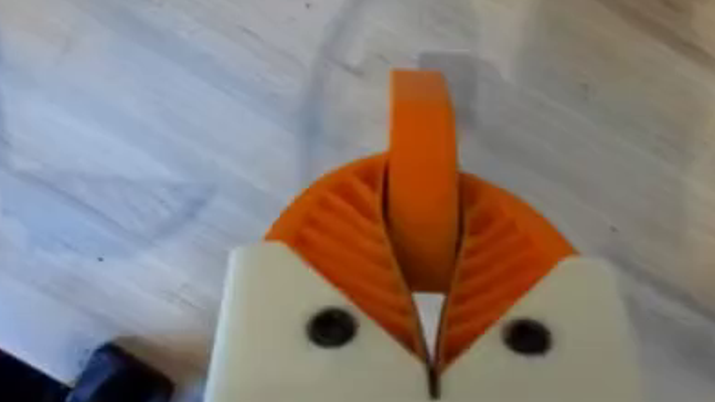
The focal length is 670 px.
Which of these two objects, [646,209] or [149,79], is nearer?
[646,209]

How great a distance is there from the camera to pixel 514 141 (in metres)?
0.282

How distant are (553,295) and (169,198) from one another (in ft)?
0.747

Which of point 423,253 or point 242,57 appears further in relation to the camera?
point 242,57

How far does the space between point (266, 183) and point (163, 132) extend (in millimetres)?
52

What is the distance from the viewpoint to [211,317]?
0.351m

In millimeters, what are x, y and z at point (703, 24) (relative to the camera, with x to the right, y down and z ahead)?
(135, -69, 247)

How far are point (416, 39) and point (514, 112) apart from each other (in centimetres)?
5.2

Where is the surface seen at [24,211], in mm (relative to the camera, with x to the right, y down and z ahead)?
(-164, 4, 349)

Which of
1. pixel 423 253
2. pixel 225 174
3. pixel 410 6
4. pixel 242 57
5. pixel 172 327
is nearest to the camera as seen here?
pixel 423 253

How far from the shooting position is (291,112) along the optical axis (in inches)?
11.75

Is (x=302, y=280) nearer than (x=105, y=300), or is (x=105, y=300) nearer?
(x=302, y=280)

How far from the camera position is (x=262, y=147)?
30.8 cm

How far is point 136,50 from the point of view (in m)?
0.302

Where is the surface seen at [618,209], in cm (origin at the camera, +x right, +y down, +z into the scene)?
(11.4, 0.4, 28.4)

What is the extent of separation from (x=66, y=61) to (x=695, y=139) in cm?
27.7

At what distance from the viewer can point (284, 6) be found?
0.280 metres

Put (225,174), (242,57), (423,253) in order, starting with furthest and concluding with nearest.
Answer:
(225,174)
(242,57)
(423,253)

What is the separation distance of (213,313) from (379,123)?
0.444 ft

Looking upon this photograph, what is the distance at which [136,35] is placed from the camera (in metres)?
0.299

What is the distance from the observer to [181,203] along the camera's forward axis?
329mm

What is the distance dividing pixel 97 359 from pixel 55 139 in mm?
118

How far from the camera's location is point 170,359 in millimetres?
368
